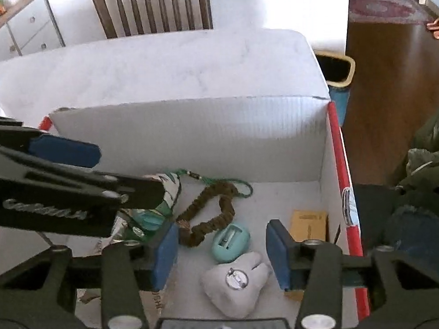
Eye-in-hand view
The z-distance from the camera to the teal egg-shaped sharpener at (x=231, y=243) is 28 cm.
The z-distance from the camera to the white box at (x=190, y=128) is 30 cm.
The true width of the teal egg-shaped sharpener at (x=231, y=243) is 4 cm.
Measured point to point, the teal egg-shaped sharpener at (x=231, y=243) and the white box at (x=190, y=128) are 11 cm apart.
